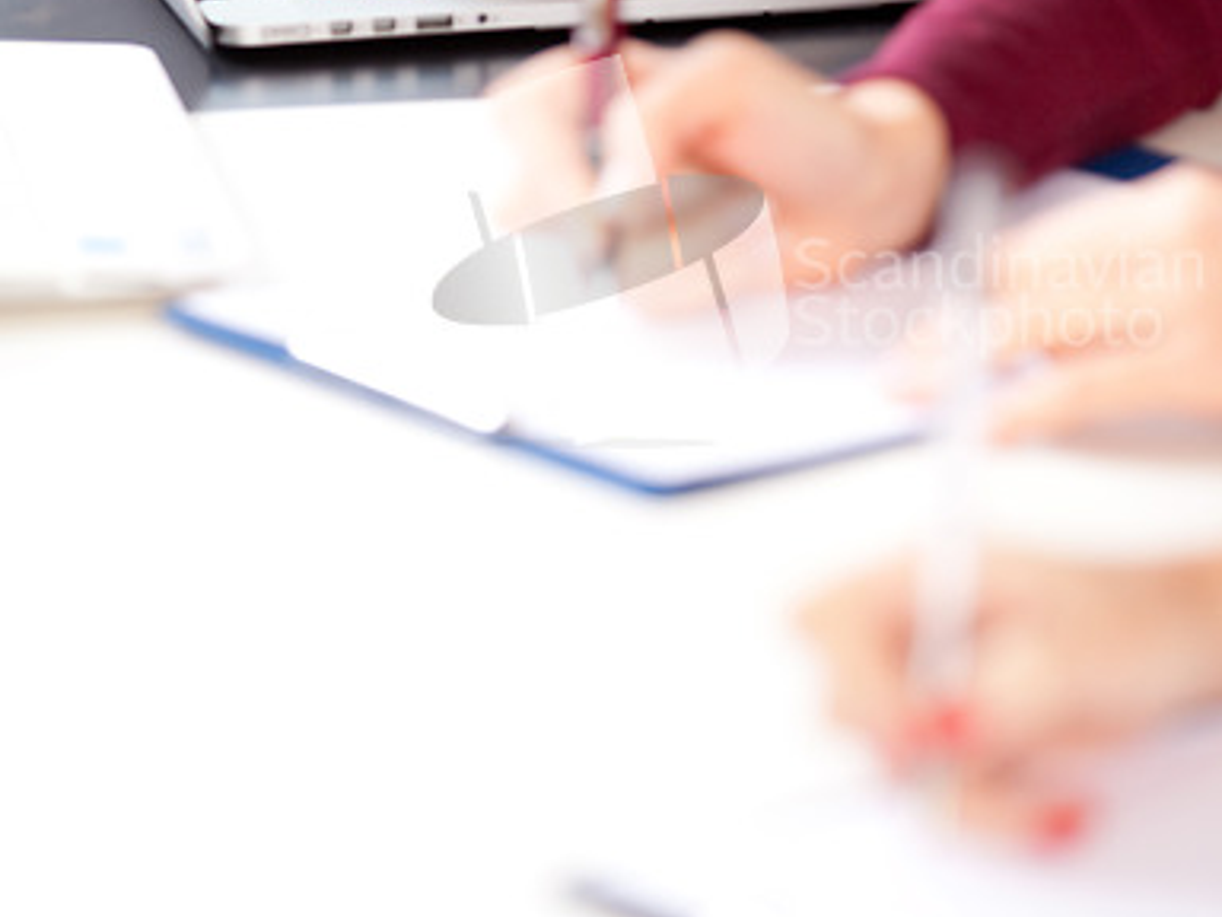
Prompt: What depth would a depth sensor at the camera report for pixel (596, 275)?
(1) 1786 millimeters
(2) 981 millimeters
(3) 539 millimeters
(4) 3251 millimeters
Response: 2

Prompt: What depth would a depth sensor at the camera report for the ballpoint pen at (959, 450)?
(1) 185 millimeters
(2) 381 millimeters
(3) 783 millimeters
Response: 3

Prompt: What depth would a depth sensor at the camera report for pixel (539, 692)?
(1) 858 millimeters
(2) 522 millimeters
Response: 1

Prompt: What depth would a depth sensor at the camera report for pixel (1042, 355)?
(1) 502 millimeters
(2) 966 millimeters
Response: 2

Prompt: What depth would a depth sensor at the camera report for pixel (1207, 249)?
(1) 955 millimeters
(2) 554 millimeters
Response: 1

